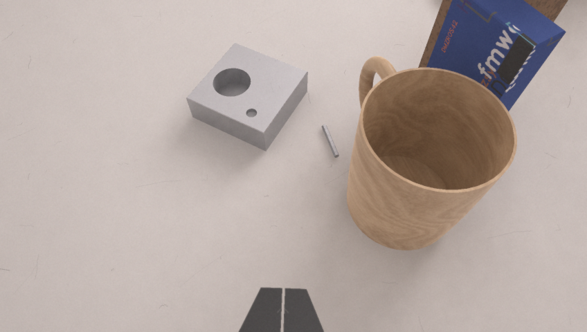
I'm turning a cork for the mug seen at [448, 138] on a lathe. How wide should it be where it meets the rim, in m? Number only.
0.078
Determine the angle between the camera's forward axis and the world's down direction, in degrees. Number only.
31
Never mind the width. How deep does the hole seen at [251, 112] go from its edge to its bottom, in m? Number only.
0.003
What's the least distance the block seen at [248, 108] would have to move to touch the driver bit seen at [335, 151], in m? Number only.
0.027
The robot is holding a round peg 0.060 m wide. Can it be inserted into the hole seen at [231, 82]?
No.
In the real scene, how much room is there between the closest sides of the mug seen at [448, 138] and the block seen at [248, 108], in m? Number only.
0.048
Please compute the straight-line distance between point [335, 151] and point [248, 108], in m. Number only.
0.073
